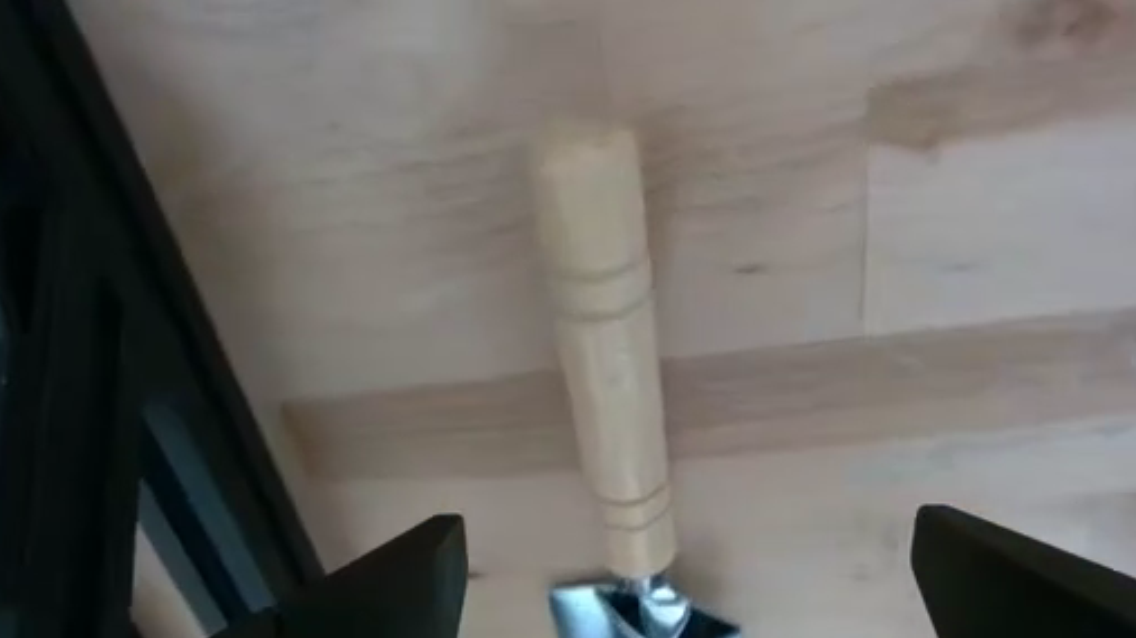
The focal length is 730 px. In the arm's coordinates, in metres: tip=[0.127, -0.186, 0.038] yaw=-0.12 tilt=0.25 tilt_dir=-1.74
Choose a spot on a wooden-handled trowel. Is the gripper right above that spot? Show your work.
Wooden-handled trowel: pixel (608, 424)
Going straight down, the gripper lands at: (668, 347)
Gap right in the image ≈ -0.013 m
Gap up in the image ≈ -0.012 m
Image right, in the arm's axes = (cos(yaw), sin(yaw)) = (cos(-0.12), sin(-0.12)) = (0.993, -0.120)
Image up, in the arm's axes = (-sin(yaw), cos(yaw)) = (0.120, 0.993)
Move = gap right · image right + gap up · image up = -0.013 · (0.993, -0.120) + (-0.012) · (0.120, 0.993) = (-0.014, -0.010) m
New position = tip + move = (0.127, -0.186) + (-0.014, -0.010) = (0.113, -0.196) m
Length of the move = √((-0.014)² + (-0.010)²) = 0.017 m
Lined up (within 0.02 m)? 0.017 < 0.02, so yes
